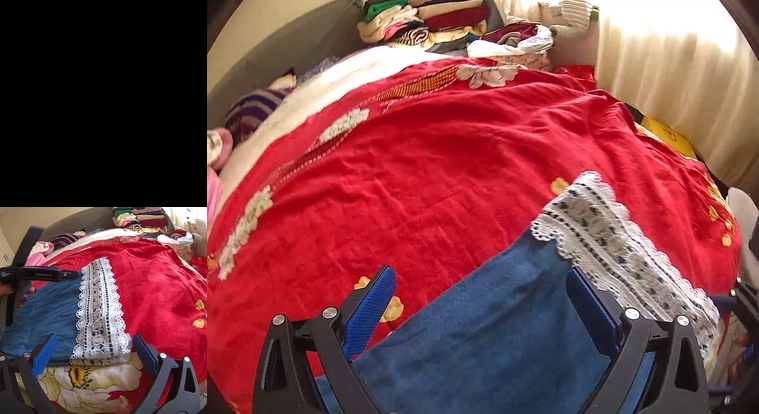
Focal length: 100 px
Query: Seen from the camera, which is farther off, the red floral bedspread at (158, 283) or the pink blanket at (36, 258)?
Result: the pink blanket
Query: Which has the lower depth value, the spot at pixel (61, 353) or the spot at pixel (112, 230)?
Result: the spot at pixel (61, 353)
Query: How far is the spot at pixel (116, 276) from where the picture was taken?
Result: 20.2 cm
